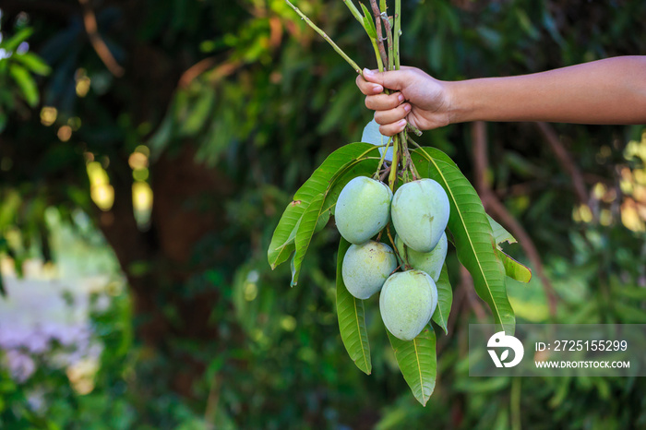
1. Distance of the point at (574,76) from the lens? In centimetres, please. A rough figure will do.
114
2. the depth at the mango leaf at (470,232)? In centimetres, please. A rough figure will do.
104
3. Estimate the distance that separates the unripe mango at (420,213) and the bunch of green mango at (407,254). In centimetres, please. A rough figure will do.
10
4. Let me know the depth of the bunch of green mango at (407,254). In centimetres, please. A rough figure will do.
105
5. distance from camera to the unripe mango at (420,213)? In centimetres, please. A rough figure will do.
97
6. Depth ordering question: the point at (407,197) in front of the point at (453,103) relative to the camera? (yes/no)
yes
